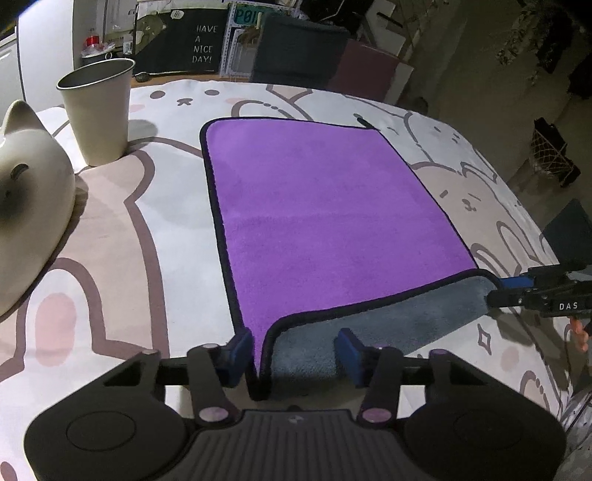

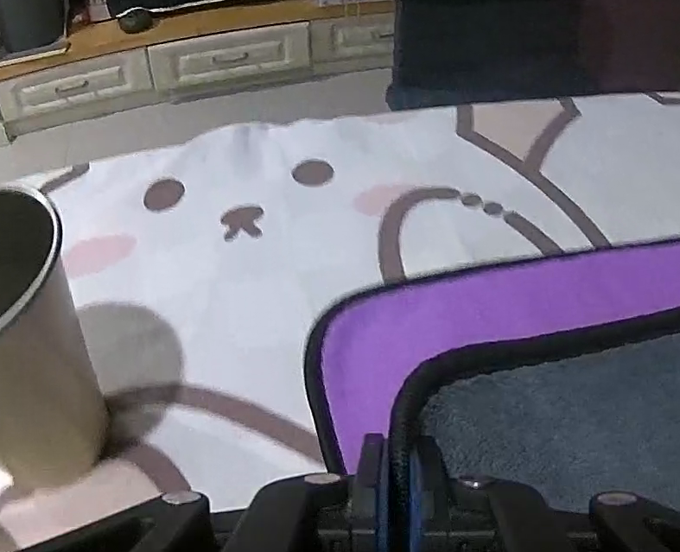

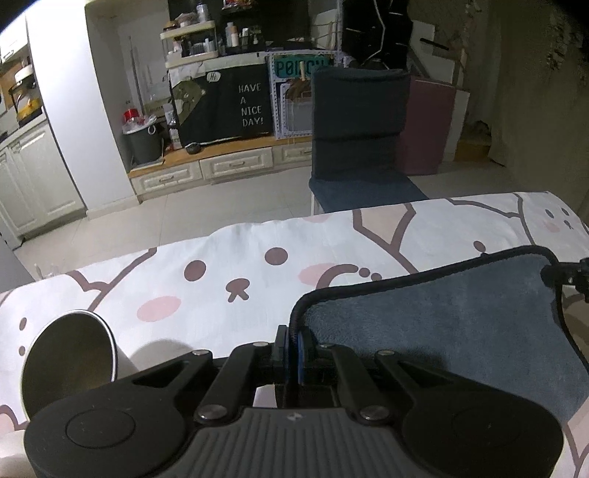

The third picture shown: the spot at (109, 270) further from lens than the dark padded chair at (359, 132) No
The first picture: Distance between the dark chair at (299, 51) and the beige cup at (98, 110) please Straight-line distance, the dark chair at (299, 51) to the beige cup at (98, 110): 98.9 centimetres.
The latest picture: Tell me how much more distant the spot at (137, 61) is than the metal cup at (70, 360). Subtracting the depth of the metal cup at (70, 360) from that of the spot at (137, 61) gives 117.1 centimetres.
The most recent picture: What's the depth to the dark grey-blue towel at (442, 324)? From the lens, the dark grey-blue towel at (442, 324) is about 18.4 centimetres away.
